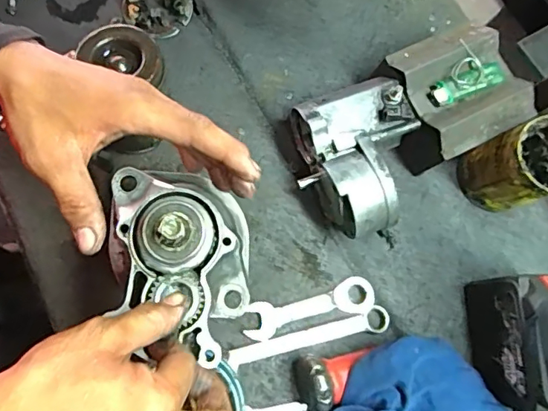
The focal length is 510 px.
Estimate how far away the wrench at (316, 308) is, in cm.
50.0
